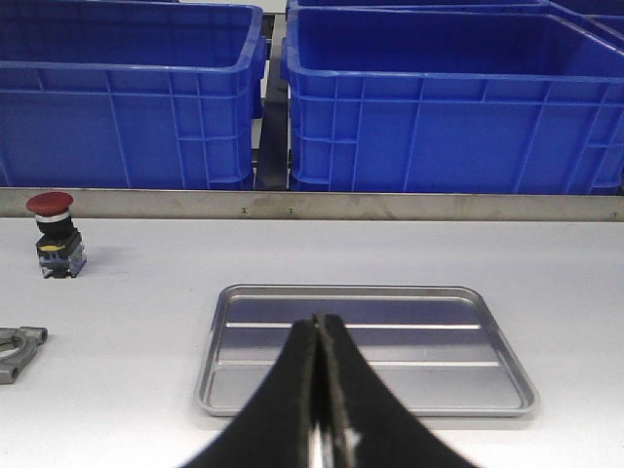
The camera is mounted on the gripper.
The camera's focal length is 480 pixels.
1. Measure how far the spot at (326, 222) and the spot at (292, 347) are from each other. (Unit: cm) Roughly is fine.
49 cm.
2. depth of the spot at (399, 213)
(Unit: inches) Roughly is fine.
23 in.
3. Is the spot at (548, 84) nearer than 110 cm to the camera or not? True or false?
True.
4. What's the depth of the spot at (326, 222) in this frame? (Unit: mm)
581 mm.
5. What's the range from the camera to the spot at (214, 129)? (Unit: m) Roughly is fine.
0.54 m.
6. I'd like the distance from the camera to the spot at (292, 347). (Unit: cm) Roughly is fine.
10 cm.
